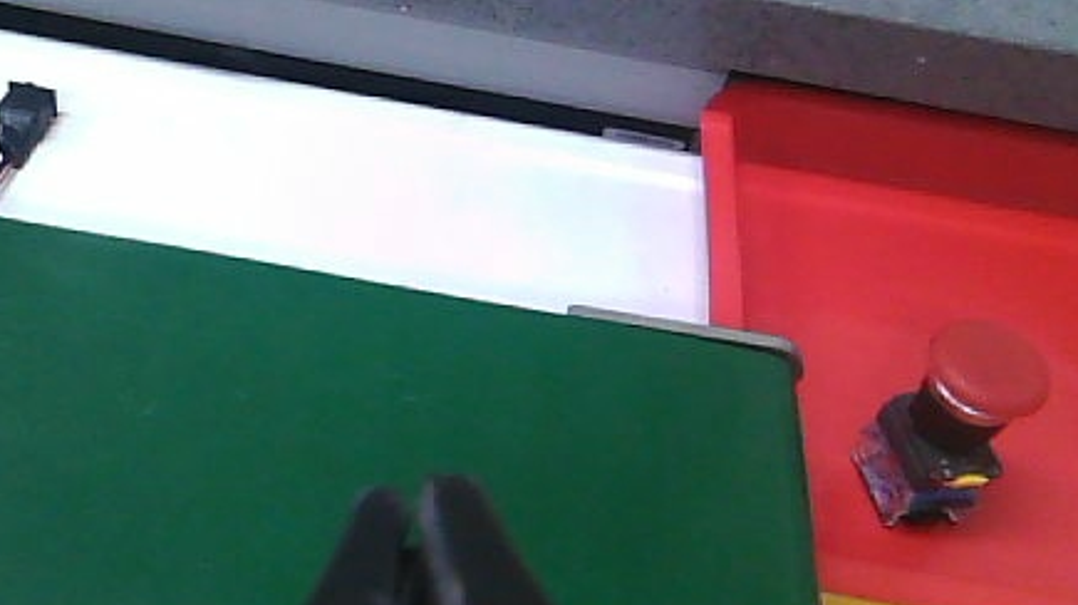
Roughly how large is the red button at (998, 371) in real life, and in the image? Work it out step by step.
Real span ≈ 3.8 cm
Edges: (928, 371), (1047, 371)
Apparent span = 1047 − 928 = 119 px
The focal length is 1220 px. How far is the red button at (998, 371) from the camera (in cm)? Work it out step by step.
Depth = focal length × real span / apparent span = 1220 × 3.8 / 119 = 39.0 cm
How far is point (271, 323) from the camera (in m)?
0.386
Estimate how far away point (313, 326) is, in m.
0.387
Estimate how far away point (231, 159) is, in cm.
53.3
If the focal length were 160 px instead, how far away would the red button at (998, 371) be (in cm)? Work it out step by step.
Depth = focal length × real span / apparent span = 160 × 3.8 / 119 = 5.1 cm
